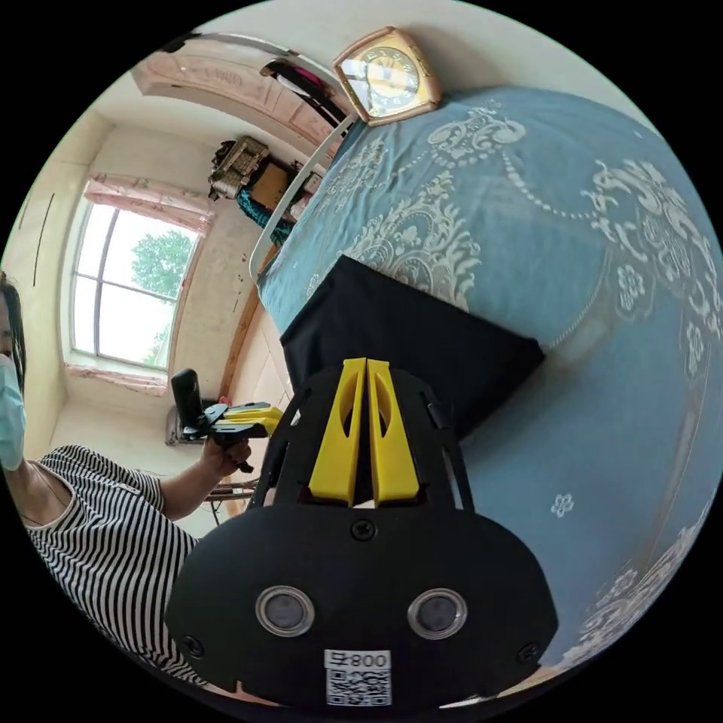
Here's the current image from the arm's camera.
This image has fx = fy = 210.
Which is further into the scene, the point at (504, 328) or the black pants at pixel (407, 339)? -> The black pants at pixel (407, 339).
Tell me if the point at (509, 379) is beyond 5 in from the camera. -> Yes.
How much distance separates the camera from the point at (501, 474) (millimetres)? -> 174 mm.
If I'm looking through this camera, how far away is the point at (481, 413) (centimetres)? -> 20.3 cm.
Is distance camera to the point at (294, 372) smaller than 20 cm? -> No.
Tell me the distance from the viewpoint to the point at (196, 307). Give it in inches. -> 94.3 in.
